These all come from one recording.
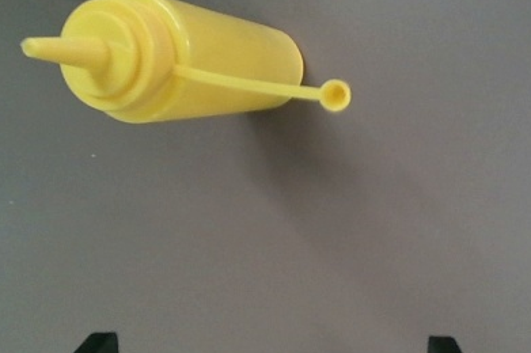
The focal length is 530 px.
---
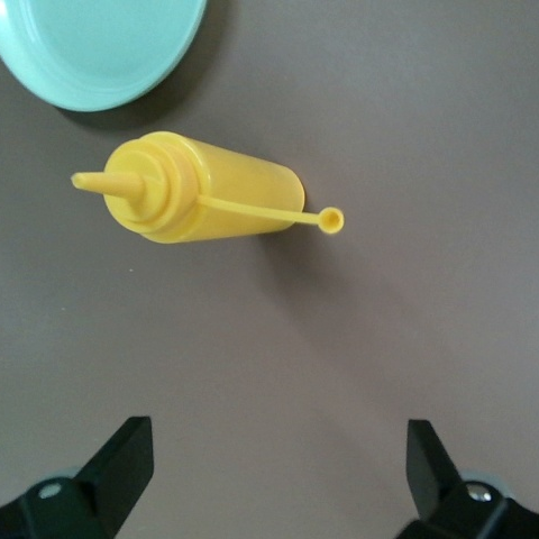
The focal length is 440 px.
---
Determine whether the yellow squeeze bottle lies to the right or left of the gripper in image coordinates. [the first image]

Left

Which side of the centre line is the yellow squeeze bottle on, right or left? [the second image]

Left

